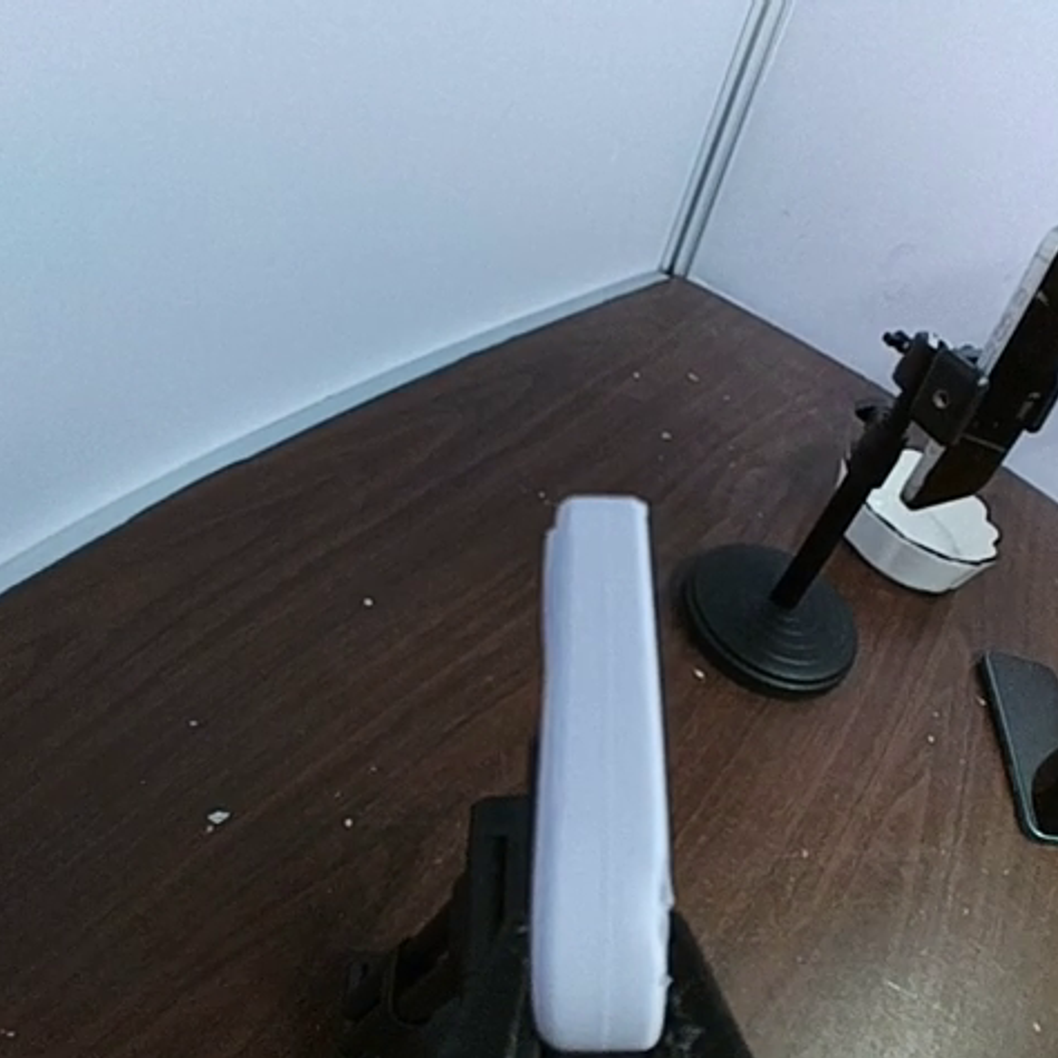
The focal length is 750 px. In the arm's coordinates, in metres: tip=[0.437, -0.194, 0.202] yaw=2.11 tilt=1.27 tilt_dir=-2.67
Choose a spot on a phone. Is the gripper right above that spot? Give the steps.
Phone: at (1054, 802)
Spot straight below the gripper: (595, 947)
Offset right in the picture ≈ 0.341 m
Offset up in the picture ≈ 0.156 m
Picture right, in the arm's axes = (cos(yaw), sin(yaw)) = (cos(2.11), sin(2.11)) = (-0.513, 0.858)
Picture up, in the arm's axes = (-sin(yaw), cos(yaw)) = (-0.858, -0.513)
Move = offset right × picture right + offset up × picture up = 0.341 × (-0.513, 0.858) + 0.156 × (-0.858, -0.513) = (-0.309, 0.213) m
New position = tip + move = (0.437, -0.194) + (-0.309, 0.213) = (0.128, 0.019) m
Length of the move = √((-0.309)² + 0.213²) = 0.375 m
Lined up (within 0.02 m)? 0.375 ≥ 0.02, so no
